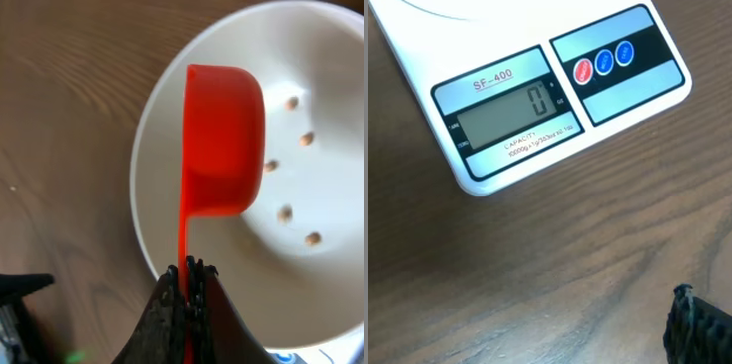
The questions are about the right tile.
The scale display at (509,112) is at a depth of 0.201 meters.
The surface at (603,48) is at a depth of 0.224 meters.
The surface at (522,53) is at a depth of 0.209 meters.
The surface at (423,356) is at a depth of 0.176 meters.
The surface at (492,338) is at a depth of 0.186 meters.
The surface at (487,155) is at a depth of 0.193 meters.
